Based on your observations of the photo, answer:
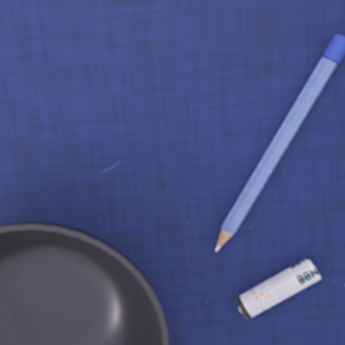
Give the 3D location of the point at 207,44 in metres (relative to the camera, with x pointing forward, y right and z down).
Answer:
(0.268, 0.019, -0.069)

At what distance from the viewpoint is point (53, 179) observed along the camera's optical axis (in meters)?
0.28

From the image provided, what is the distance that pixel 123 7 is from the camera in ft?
0.85

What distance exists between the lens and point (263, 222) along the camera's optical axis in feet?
0.98

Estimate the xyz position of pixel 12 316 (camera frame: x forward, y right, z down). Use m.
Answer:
(0.302, -0.100, 0.090)

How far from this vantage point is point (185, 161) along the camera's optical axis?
285 millimetres

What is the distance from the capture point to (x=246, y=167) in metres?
0.29

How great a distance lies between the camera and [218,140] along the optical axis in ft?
0.93

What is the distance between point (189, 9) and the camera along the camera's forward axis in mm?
263

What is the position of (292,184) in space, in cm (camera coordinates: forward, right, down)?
(29.3, 6.9, 0.7)

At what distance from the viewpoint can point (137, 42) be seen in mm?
266

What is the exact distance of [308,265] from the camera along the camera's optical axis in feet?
0.97
